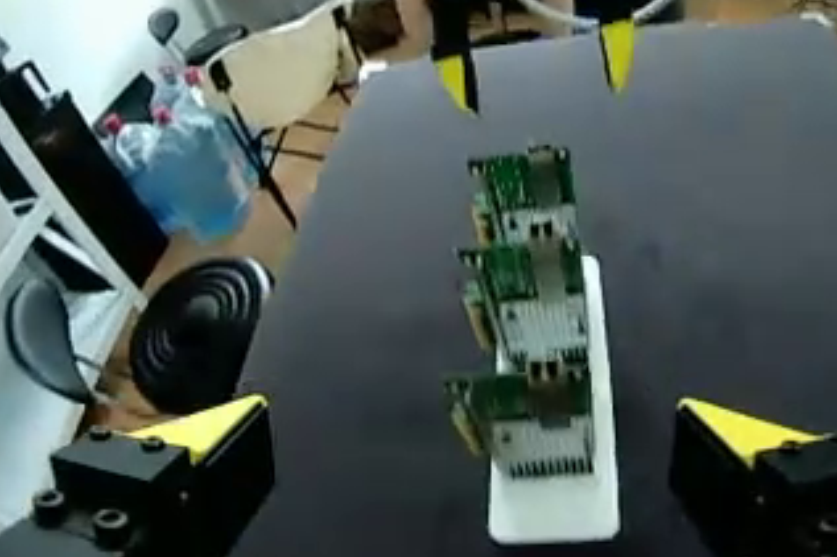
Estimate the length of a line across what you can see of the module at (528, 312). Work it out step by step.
Actual size ≈ 7.0 cm
Edges: (469, 316), (587, 309)
Apparent size = √((587 - 469)² + (316 - 309)²) = 118 px
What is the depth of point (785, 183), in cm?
46.0
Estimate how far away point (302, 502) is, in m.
0.339
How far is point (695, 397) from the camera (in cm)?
34.0
